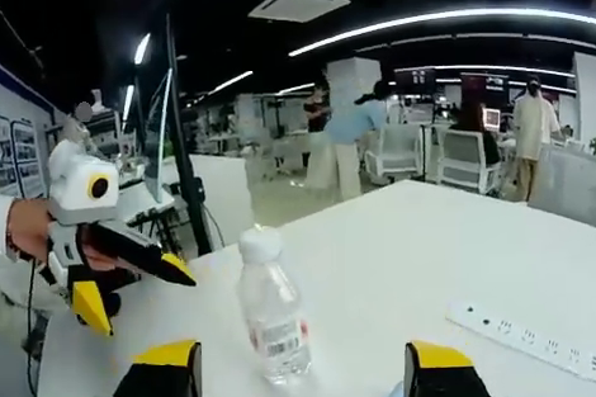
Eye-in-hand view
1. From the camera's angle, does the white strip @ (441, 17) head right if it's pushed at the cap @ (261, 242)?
No.
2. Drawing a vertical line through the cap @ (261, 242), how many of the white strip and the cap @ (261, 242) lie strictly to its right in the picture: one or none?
One.
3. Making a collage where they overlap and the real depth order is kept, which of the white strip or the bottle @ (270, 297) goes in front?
The bottle.
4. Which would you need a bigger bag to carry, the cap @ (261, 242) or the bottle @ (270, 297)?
The bottle.
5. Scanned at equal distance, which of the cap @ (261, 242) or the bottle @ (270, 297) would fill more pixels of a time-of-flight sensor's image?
The bottle.
